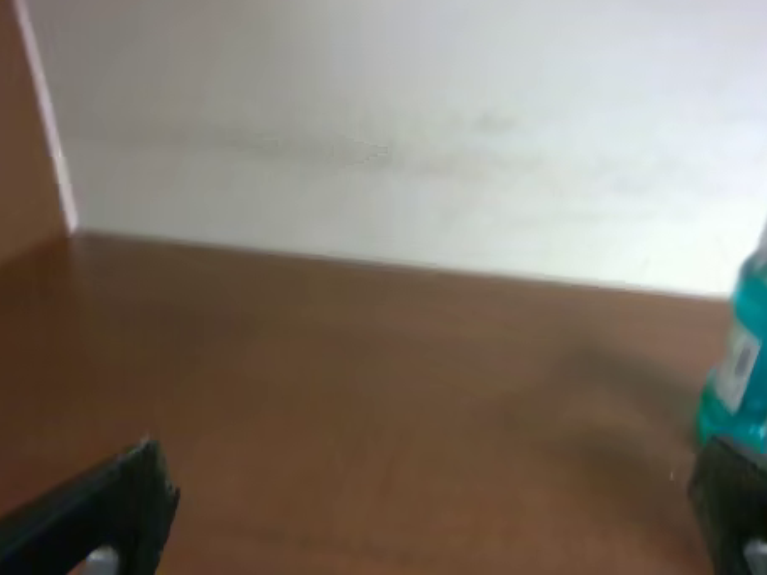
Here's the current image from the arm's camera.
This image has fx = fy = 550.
From the hand's current position, the teal bottle at (757,348) is to the right.
In the pointing direction, the distance still to close between the jaws and the teal bottle at (757,348) is 21.9 cm.
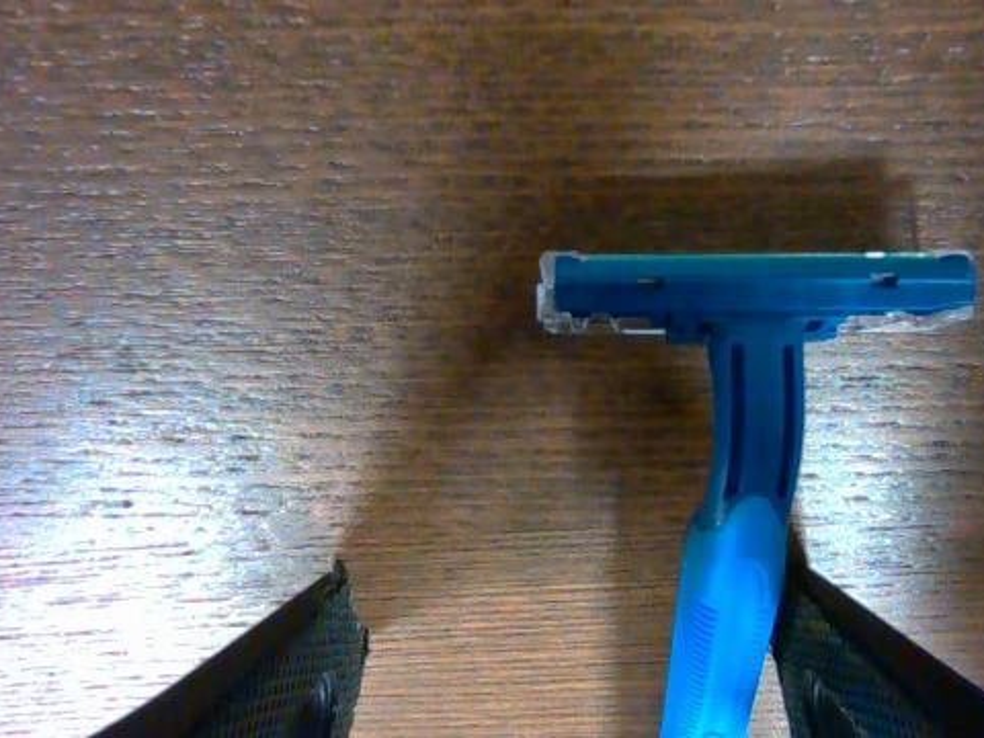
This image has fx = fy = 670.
From the hand's current position, the blue razor is to the right.
